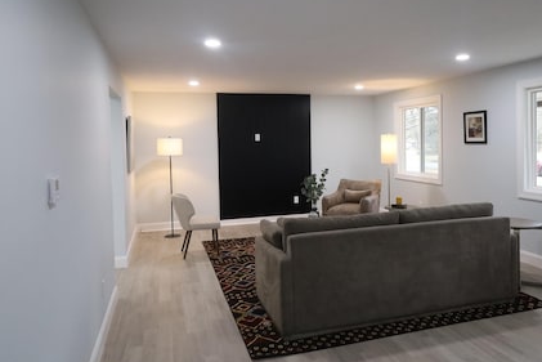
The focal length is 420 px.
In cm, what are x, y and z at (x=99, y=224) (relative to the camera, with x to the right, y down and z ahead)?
(-131, 33, 345)

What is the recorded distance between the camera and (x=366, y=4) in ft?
8.90

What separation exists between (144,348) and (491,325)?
8.71 ft

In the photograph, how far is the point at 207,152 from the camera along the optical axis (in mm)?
7537

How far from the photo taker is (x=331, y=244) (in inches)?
127

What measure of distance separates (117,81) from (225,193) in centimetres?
317

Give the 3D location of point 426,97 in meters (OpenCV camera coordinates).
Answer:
(2.49, -1.33, 6.50)

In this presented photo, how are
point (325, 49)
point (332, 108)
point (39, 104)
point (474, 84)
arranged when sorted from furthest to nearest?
point (332, 108) > point (474, 84) > point (325, 49) > point (39, 104)

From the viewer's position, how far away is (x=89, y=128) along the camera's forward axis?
9.86 ft

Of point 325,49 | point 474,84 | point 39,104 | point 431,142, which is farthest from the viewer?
point 431,142

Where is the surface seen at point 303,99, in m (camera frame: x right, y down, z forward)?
(0.62, -1.53, 7.87)

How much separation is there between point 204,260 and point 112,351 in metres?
2.33

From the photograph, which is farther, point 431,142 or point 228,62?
point 431,142

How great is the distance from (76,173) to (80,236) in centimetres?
40

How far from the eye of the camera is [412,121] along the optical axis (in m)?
7.23

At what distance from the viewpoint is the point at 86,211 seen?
2.91 metres

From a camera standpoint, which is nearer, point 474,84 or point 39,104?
point 39,104

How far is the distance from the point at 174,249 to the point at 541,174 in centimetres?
483

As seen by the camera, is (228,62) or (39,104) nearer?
(39,104)

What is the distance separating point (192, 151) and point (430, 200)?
4.06 m

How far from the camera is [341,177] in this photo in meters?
8.26

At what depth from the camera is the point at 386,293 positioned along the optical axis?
337 cm

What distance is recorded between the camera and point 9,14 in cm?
153
